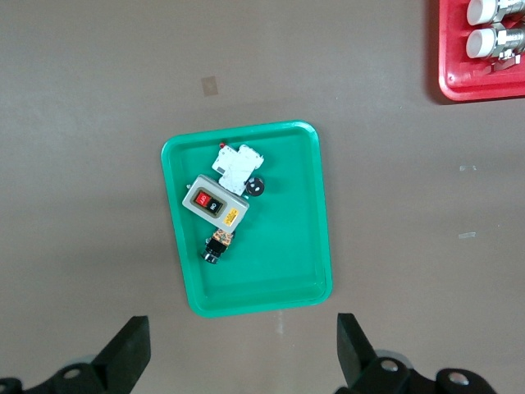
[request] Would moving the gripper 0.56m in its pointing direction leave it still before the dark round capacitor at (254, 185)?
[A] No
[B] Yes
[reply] A
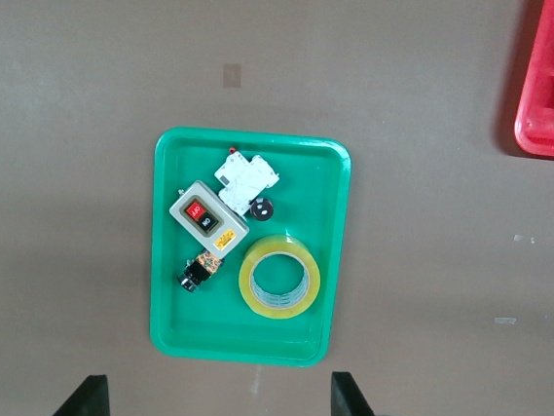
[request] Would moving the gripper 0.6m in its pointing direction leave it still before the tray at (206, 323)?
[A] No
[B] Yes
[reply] A
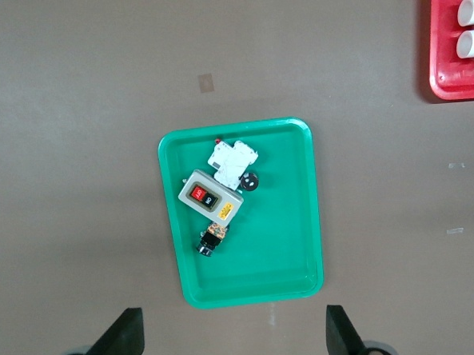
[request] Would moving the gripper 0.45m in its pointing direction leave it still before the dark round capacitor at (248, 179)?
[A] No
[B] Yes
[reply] A
